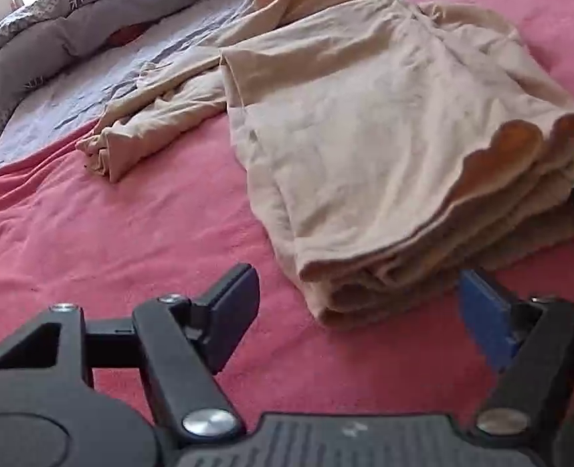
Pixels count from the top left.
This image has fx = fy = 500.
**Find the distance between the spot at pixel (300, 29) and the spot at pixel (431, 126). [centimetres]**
approx 26.9 centimetres

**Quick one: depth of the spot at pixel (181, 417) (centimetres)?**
Depth: 7.0 centimetres.

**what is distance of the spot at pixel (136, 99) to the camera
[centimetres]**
Approximately 53.4 centimetres.

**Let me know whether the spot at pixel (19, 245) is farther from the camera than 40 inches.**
No.

